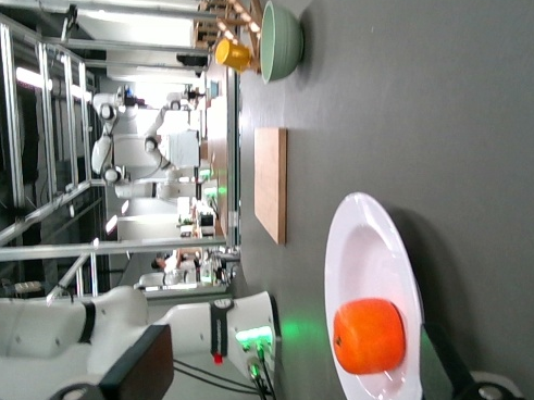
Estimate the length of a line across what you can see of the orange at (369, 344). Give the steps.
Physical size: about 6.6 cm
Edge pixels: (362, 298), (374, 373)
Size in the image = sqrt((374 - 362)^2 + (373 - 298)^2) = 76 px
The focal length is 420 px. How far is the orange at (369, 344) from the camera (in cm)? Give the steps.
Depth = focal length * physical size / size in the image = 420 * 6.6 / 76 = 36.5 cm
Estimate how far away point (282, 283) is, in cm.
89.7
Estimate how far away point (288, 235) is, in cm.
83.1
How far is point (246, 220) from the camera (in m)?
1.45
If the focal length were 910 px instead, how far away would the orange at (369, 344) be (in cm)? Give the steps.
Depth = focal length * physical size / size in the image = 910 * 6.6 / 76 = 79.0 cm
